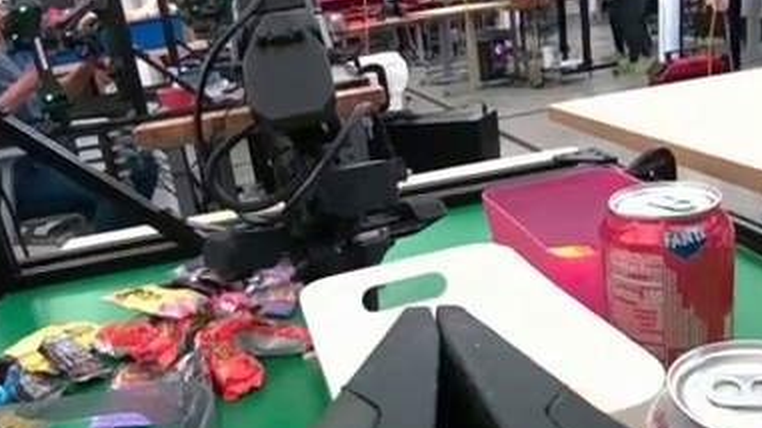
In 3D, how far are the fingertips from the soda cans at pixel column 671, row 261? 9.8 in, roughly.
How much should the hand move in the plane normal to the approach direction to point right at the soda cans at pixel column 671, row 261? It's 5.4 in to the right and 2.5 in down in the gripper's frame.
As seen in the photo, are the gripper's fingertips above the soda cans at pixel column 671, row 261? No.
